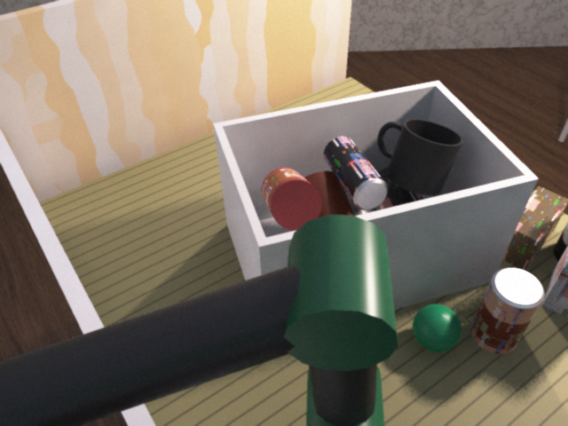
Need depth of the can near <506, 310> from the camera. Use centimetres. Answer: ~66.2 cm
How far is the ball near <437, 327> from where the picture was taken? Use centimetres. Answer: ~69.7 cm
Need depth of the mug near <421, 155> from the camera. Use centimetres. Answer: ~73.9 cm
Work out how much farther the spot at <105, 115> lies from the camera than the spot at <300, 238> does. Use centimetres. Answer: ~61.1 cm
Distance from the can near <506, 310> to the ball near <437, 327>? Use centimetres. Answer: ~9.2 cm
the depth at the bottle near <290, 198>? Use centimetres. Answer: ~66.3 cm
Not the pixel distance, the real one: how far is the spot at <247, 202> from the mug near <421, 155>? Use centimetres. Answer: ~27.1 cm
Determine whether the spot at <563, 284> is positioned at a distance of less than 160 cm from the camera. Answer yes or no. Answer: Yes
